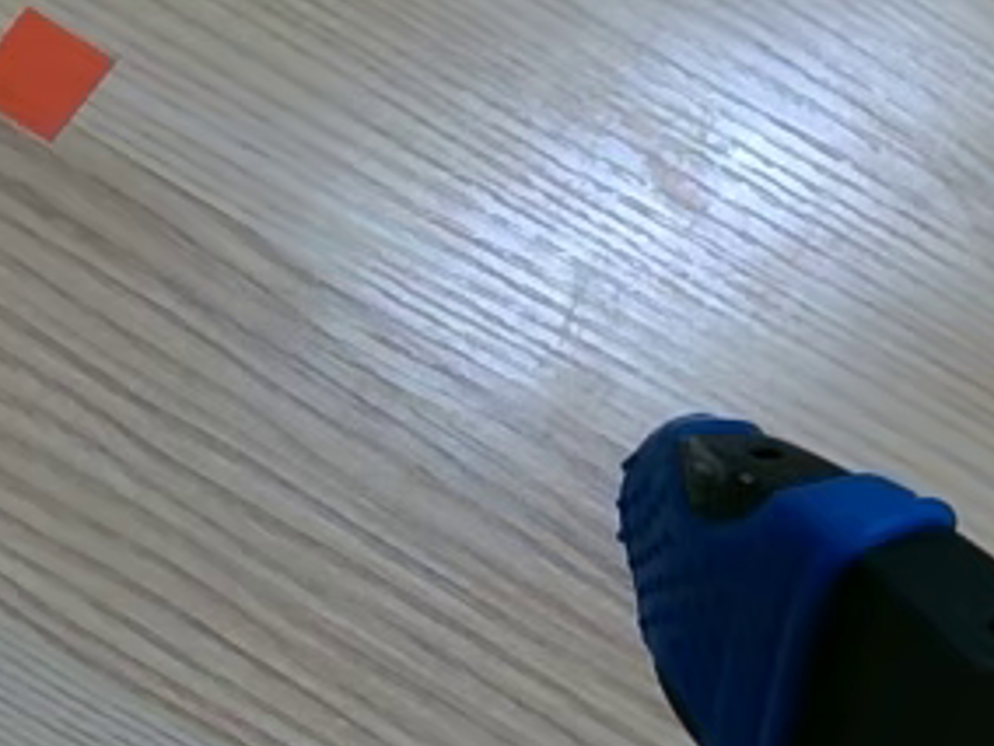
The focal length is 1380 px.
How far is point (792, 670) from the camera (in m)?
0.102
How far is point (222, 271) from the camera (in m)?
0.256
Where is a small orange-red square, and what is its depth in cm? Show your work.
Position in the image: (40, 75)
Edges: (11, 118), (67, 33)
Apparent size = √((67 − 11)² + (118 − 33)²) = 102 px
Real size ≈ 2.0 cm
Distance from the camera = focal length × real size ÷ apparent size = 1380 × 2.0 ÷ 102 = 27.1 cm
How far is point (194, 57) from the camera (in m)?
0.262
